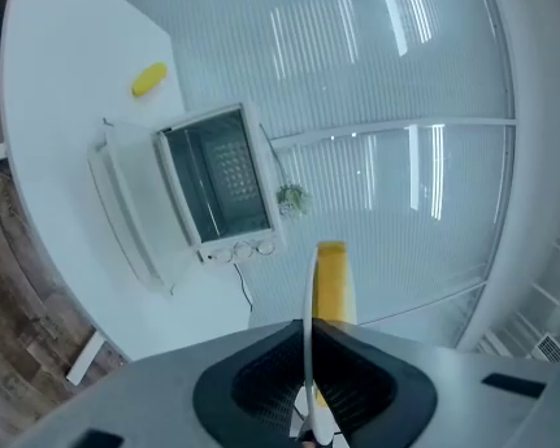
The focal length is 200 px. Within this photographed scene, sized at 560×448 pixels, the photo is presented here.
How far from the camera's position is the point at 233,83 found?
631mm

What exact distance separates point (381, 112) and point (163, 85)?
0.79 m

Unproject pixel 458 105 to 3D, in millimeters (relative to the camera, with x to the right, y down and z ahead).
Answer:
(798, -549, 604)

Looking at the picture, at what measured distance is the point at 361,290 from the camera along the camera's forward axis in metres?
0.99

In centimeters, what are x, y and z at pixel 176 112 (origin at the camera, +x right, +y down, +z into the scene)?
(-36.2, -38.0, 58.8)

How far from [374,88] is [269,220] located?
0.65 meters

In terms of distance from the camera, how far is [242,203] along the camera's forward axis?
0.76 metres

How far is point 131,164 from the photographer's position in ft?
1.20

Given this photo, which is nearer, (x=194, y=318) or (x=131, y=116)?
(x=131, y=116)

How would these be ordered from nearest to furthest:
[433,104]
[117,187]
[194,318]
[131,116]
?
1. [117,187]
2. [131,116]
3. [194,318]
4. [433,104]

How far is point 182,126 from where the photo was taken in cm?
45.8

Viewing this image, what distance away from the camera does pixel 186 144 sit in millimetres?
495

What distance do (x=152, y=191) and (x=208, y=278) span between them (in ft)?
1.06

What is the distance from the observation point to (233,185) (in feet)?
2.47

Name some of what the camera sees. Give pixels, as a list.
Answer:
- microwave (209,177)
- plate (308,359)
- bread (329,281)

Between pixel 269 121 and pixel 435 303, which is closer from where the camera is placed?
pixel 269 121

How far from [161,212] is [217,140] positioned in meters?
0.36

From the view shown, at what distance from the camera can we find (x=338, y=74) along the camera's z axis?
0.61m
